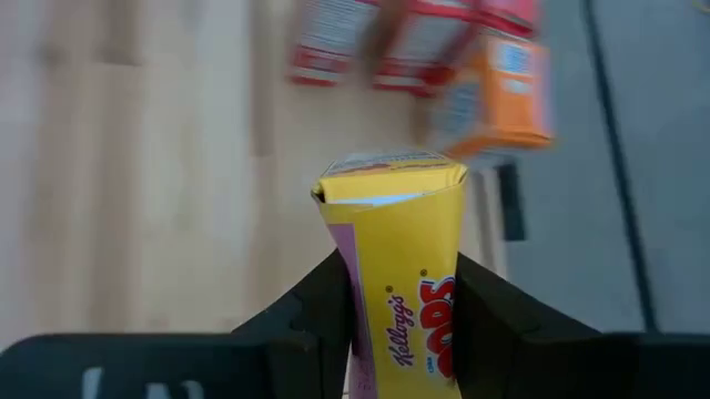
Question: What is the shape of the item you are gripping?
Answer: A rectangular box

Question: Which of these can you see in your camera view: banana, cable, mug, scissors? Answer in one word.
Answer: Cable

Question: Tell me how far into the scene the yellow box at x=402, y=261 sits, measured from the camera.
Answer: 3.2 in

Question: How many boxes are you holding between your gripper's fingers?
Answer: You are holding one box.

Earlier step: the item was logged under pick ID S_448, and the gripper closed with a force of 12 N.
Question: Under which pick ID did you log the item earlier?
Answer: The item was logged under pick ID S_448.

